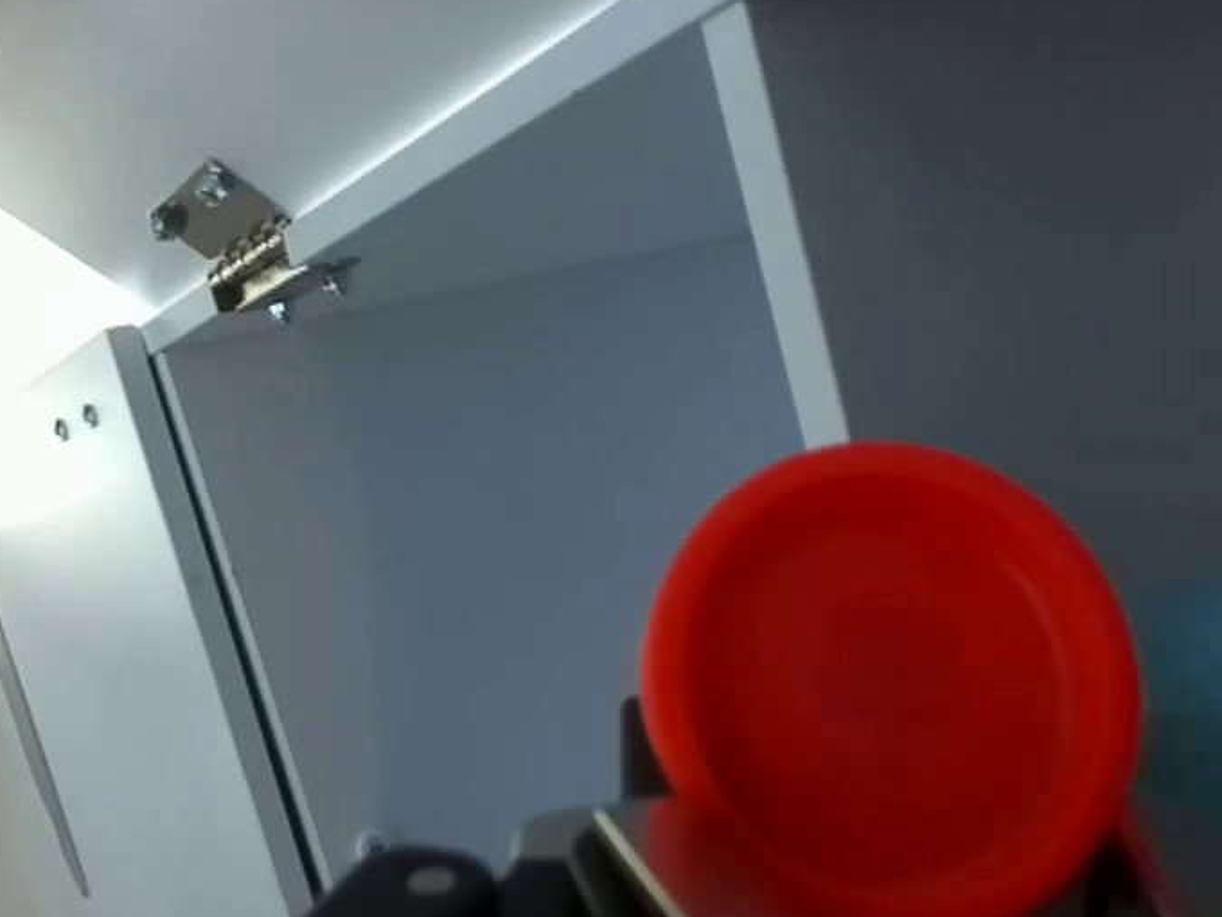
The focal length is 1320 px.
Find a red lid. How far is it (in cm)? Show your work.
Position in the image: (890, 698)
Edges: (709, 515), (1090, 855)
Size in pixels = √((1090 - 709)² + (855 - 515)²) = 511 px
True size ≈ 4.7 cm
Depth = focal length × true size / size in pixels = 1320 × 4.7 / 511 = 12.1 cm
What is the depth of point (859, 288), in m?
0.194
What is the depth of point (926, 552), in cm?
13.1
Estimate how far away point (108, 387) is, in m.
0.385
